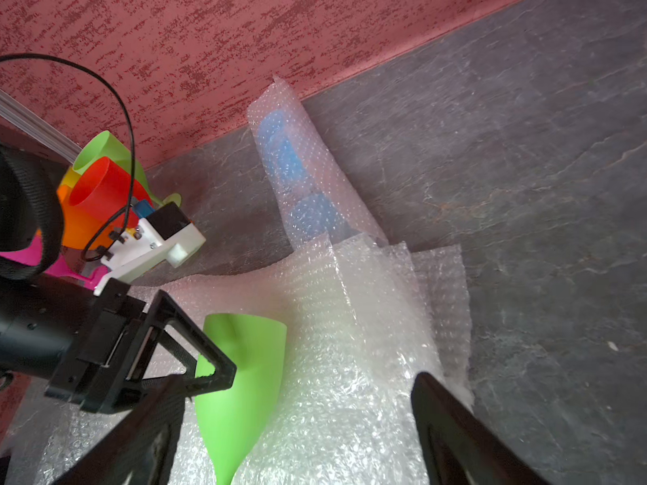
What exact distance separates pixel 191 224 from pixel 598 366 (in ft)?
1.08

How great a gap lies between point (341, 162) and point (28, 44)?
0.63 m

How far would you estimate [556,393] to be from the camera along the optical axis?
221 mm

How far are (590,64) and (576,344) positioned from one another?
29.0 cm

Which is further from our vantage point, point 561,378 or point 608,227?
point 608,227

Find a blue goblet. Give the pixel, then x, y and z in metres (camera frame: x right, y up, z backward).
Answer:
(283, 159), at (-0.052, 0.097, -0.336)

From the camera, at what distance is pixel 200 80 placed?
51.5cm

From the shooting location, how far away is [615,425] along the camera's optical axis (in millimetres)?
205

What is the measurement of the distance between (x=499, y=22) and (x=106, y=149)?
0.62m

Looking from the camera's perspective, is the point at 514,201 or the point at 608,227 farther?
the point at 514,201

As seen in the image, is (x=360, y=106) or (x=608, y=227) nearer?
(x=608, y=227)

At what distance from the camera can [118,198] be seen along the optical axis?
35.9 centimetres

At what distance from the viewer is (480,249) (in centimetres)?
28.5

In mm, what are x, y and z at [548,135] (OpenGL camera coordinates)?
(233, 105, -312)

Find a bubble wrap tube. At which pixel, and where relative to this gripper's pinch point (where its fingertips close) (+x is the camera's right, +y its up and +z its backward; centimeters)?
[339, 197], offset (2.5, 9.3, -19.1)

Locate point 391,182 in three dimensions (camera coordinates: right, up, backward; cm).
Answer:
(8.5, 7.2, -36.0)

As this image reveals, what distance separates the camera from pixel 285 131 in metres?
0.35

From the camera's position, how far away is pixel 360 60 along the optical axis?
1.652 ft

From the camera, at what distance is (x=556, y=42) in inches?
14.17
